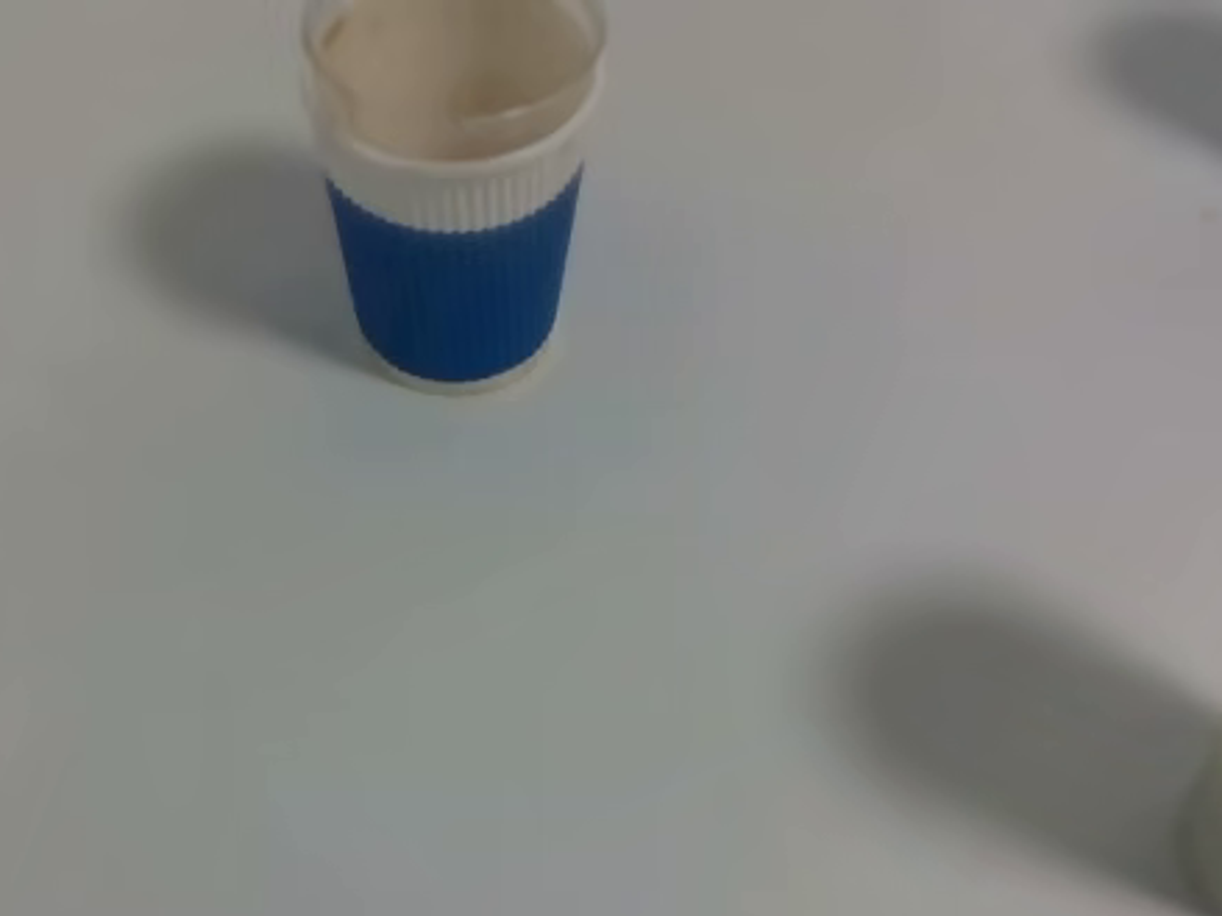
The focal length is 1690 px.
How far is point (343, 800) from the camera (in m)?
0.384
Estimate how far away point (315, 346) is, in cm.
47.9
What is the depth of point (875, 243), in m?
0.500
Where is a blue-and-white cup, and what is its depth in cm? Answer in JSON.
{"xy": [452, 179], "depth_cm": 38.4}
